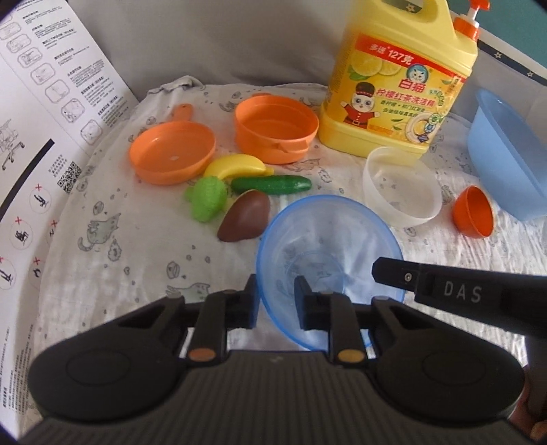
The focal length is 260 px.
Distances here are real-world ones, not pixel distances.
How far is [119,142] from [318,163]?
0.783 ft

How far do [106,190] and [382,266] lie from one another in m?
0.256

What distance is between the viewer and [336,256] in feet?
0.606

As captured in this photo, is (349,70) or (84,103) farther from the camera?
(84,103)

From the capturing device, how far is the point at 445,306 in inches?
3.41

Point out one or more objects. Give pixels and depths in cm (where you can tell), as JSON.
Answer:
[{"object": "yellow detergent jug", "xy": [400, 89], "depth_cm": 21.4}, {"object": "small orange plastic bowl", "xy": [474, 212]}, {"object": "translucent blue plastic bowl", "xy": [328, 260], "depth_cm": 18.6}, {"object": "patterned white cloth", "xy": [113, 240], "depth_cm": 19.3}, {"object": "shallow orange plastic pan", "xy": [171, 152], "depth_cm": 25.0}, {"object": "toy cucumber", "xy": [272, 184], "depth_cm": 23.2}]

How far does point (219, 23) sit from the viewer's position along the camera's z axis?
0.295 metres

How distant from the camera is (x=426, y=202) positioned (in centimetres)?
24.8

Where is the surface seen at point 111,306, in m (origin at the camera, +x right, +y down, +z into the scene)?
(-0.130, 0.068, 0.163)

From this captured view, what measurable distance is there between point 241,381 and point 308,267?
0.446 feet

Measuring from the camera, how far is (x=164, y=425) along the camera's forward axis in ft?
0.114

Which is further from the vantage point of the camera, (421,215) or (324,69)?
(324,69)

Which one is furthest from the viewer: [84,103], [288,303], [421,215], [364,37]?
[84,103]

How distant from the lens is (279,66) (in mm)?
350

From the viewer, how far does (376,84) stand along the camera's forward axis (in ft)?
0.710

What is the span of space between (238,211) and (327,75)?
29.2cm

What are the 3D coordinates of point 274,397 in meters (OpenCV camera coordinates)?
(0.000, 0.039, 0.046)

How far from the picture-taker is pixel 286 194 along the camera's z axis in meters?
0.242
